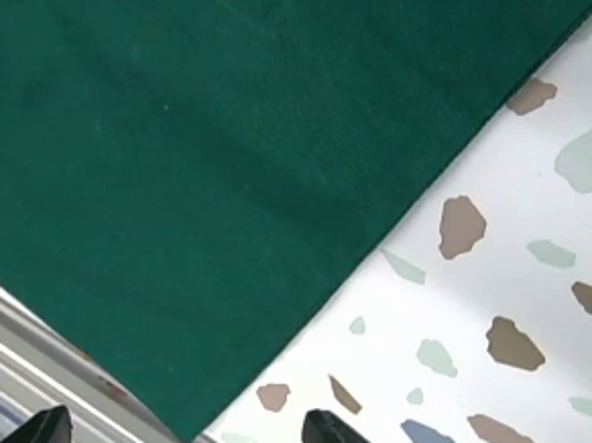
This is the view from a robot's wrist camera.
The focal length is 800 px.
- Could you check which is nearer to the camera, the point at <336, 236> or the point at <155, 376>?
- the point at <336, 236>
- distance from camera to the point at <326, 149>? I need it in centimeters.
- Estimated at 21.6 cm.
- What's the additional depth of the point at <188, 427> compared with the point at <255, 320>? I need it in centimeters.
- It's 5.6 cm deeper.
